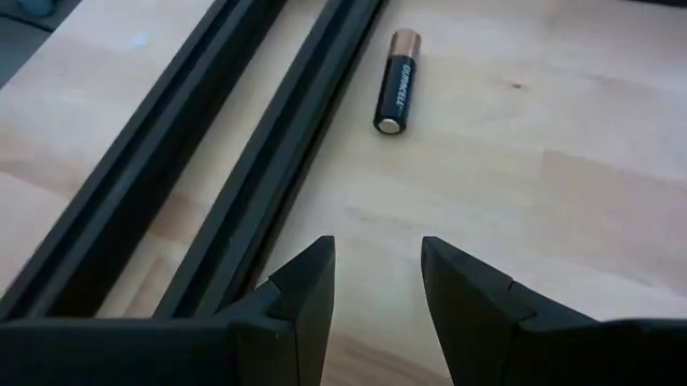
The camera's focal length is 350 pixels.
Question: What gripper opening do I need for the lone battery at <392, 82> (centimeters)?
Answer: Something like 1.3 cm.

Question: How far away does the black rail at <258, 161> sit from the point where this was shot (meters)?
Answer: Estimated at 0.135 m.

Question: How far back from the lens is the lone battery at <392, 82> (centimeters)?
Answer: Around 14.9 cm.

